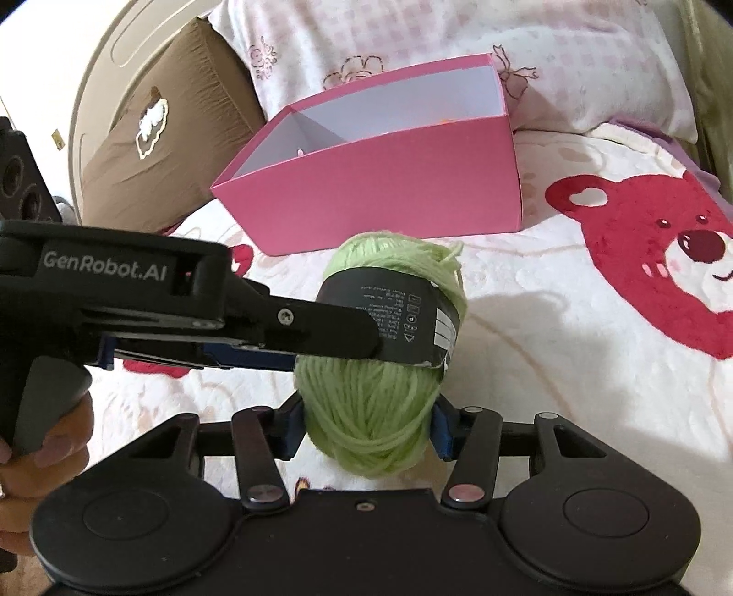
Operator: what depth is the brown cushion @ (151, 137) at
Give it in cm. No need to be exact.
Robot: 50
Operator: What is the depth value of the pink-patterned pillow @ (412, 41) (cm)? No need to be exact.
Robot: 33
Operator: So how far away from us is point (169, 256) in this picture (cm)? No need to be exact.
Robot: 6
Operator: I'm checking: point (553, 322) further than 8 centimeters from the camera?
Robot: yes
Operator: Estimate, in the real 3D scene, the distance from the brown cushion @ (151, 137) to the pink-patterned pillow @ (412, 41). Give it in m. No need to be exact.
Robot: 0.51
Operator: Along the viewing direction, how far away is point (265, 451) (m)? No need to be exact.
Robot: 0.07
